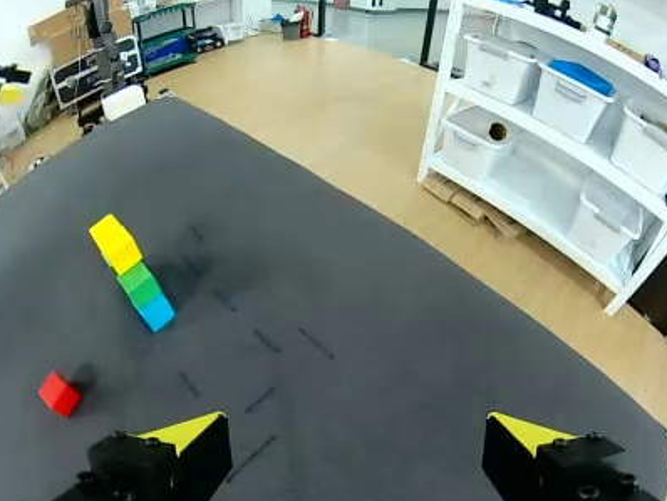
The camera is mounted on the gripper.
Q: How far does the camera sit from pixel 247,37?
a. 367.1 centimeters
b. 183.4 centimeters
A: a
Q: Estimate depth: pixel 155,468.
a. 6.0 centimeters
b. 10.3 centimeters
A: a
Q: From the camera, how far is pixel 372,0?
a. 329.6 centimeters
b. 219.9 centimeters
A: a
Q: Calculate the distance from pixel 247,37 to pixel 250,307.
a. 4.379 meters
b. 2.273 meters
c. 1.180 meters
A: a
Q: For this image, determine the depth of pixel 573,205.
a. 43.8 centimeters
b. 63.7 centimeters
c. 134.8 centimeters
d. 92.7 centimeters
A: c
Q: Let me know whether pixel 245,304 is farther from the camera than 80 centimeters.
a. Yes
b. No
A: b
